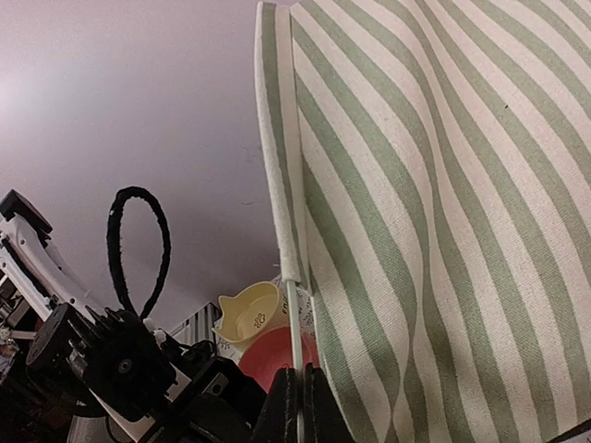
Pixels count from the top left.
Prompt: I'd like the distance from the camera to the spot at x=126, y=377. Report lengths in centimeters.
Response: ~10.6 cm

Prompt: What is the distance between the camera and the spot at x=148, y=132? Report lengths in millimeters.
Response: ~521 mm

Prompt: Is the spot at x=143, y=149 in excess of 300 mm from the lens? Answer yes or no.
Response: Yes

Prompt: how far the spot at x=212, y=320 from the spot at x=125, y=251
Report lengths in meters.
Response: ~0.235 m

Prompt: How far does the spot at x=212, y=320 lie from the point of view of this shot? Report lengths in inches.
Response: ~24.4 in

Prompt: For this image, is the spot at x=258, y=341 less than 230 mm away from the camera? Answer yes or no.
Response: No

